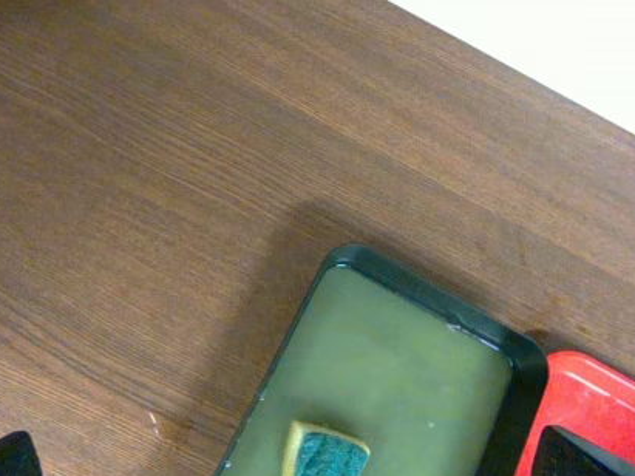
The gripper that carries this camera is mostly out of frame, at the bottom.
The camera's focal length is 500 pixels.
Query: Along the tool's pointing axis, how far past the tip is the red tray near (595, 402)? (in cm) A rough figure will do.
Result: Close to 25 centimeters.
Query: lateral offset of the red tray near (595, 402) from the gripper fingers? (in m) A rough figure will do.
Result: About 0.25 meters right, I think.
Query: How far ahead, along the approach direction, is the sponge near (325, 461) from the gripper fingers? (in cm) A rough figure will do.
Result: Approximately 18 centimeters.
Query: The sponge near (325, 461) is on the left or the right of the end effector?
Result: Looks like right.
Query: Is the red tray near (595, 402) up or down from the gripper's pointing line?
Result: Shift down.
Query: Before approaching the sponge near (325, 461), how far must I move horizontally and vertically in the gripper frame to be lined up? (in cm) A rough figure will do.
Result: It's 2 centimeters right and 19 centimeters down.
